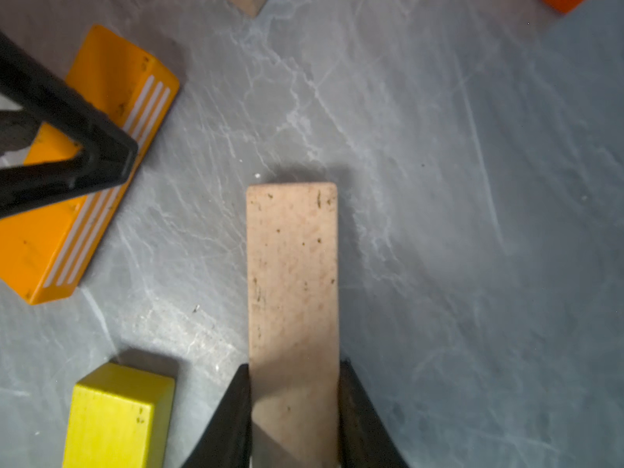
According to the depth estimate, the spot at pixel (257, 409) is 8.5 cm from the camera.
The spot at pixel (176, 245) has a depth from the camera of 9.8 cm.
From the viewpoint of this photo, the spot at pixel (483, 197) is 9.7 cm away.
